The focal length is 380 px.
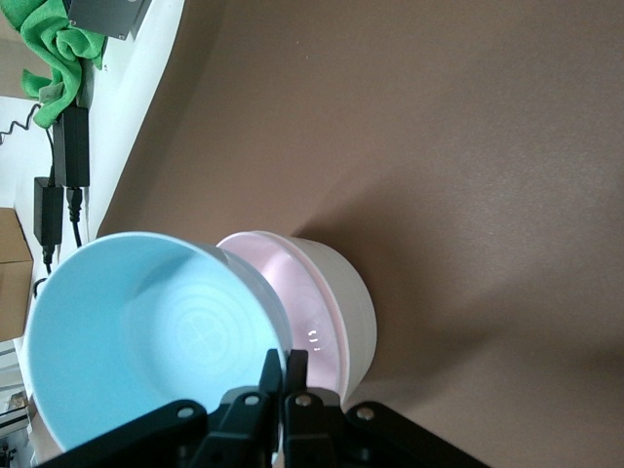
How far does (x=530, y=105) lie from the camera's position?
0.163 metres

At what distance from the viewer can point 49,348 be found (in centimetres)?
17.2

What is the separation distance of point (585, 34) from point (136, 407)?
10.43 inches

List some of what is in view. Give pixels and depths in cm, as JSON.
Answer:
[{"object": "white bowl", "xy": [359, 301], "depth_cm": 21.3}, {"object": "pink bowl", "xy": [292, 279], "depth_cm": 24.8}, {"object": "blue bowl", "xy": [147, 340], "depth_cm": 20.3}, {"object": "green cloth", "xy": [58, 44], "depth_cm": 46.2}]

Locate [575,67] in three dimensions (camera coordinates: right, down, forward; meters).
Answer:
(0.106, -0.068, 0.151)

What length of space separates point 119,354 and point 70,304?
0.039 meters

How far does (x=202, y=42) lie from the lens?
32.4 centimetres

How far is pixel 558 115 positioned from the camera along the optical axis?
6.17 inches

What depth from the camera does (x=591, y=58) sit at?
0.148m

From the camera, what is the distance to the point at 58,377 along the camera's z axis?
17.4cm

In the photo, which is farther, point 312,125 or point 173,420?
point 312,125

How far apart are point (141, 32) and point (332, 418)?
1.425 ft

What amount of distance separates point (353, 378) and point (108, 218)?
0.444m

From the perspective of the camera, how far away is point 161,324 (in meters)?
0.202

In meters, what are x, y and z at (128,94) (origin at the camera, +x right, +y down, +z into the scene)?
(-0.215, -0.164, 0.433)

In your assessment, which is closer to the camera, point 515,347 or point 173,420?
point 173,420

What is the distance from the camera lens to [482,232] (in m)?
0.183

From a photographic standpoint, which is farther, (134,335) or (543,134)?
(134,335)
